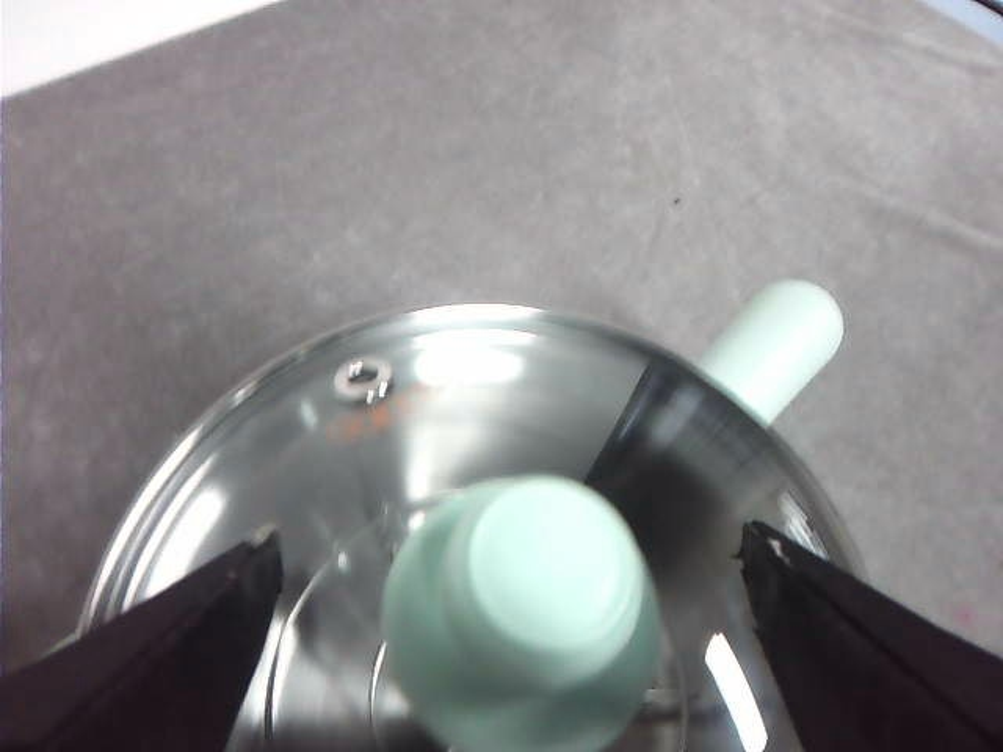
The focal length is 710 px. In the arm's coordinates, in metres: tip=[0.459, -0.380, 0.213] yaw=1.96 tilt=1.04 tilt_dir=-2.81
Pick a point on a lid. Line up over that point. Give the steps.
Lid: pixel (336, 445)
Where the gripper would land: (519, 547)
Offset right in the picture ≈ -0.039 m
Offset up in the picture ≈ 0.037 m
Picture right, in the arm's axes = (cos(yaw), sin(yaw)) = (cos(1.96), sin(1.96)) = (-0.379, 0.925)
Picture up, in the arm's axes = (-sin(yaw), cos(yaw)) = (-0.925, -0.379)
Move = offset right × picture right + offset up × picture up = -0.039 × (-0.379, 0.925) + 0.037 × (-0.925, -0.379) = (-0.019, -0.050) m
Target = tip + move = (0.459, -0.380) + (-0.019, -0.050) = (0.440, -0.430) m
Length of the move = √((-0.019)² + (-0.050)²) = 0.053 m
Lined up already (within 0.02 m)? 0.053 ≥ 0.02, so no
